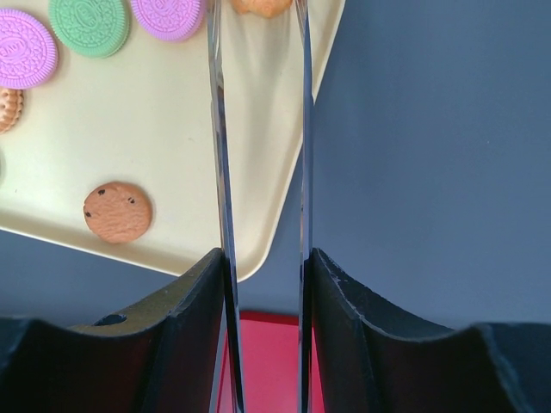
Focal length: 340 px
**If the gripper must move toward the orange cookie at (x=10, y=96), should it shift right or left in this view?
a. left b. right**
a

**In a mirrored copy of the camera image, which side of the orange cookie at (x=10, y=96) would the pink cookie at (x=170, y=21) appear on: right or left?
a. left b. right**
a

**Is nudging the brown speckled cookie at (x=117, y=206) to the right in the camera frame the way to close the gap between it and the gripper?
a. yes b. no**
a

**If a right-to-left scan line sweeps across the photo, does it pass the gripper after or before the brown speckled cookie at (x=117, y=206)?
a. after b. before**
b

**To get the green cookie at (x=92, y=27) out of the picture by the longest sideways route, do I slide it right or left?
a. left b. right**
b

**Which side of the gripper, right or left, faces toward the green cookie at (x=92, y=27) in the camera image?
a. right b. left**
b

